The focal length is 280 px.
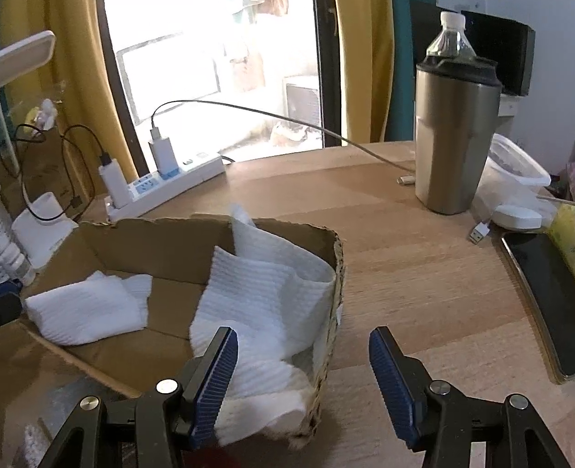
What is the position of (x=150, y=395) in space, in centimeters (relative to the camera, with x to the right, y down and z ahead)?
(-4.2, 4.6, 6.7)

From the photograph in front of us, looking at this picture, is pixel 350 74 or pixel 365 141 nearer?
pixel 350 74

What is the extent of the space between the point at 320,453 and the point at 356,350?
0.252 ft

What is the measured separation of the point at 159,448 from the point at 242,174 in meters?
0.388

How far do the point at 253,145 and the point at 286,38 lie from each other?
1.024 meters

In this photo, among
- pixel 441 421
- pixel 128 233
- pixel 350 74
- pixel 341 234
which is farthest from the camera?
pixel 350 74

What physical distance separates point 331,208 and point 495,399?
24.8 centimetres

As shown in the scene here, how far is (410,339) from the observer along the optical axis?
0.587 ft

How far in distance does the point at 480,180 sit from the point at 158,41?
6.549 ft

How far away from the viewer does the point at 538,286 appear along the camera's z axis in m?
0.175

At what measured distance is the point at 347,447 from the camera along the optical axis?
5.11 inches

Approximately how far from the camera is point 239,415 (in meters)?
0.096

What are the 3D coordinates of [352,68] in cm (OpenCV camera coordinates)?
(19.5, -52.6, 76.3)

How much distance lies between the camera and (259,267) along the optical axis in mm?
175

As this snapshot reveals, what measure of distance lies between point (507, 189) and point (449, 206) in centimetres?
7.9

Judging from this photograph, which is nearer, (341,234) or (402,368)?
(402,368)

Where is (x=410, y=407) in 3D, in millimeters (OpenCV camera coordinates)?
(34, 48, 63)

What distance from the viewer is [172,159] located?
0.385m

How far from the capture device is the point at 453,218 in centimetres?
27.2

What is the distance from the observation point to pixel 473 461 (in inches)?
3.94

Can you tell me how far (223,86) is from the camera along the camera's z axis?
176.2 centimetres

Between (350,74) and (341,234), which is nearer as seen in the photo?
(341,234)

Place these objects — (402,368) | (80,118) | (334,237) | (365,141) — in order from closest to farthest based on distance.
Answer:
1. (402,368)
2. (334,237)
3. (80,118)
4. (365,141)
